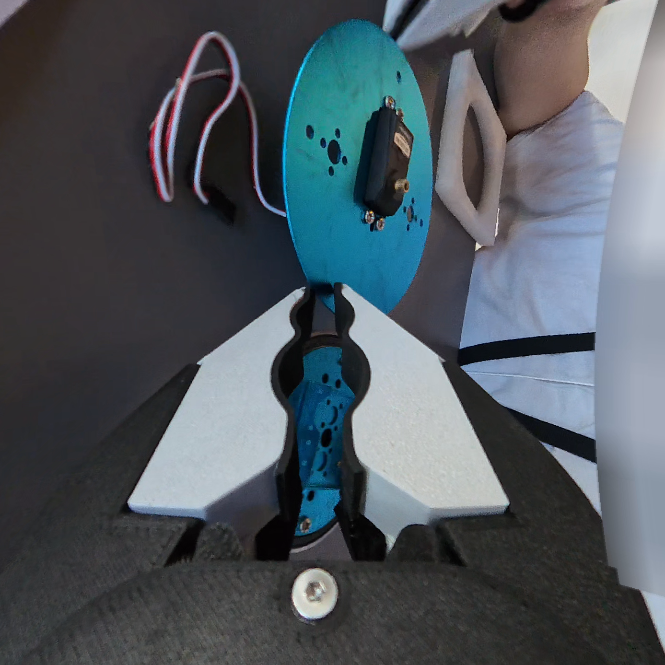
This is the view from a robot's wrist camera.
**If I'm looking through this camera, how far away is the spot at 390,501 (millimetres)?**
Depth: 69 millimetres.

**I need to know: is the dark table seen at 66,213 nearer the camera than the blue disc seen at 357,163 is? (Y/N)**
Y

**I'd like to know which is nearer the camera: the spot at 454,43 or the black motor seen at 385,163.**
The nearer one is the black motor seen at 385,163.

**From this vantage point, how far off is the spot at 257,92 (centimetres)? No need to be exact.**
15 centimetres.

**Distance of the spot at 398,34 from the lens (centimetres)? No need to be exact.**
Looks like 17 centimetres.

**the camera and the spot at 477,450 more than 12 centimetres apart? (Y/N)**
N

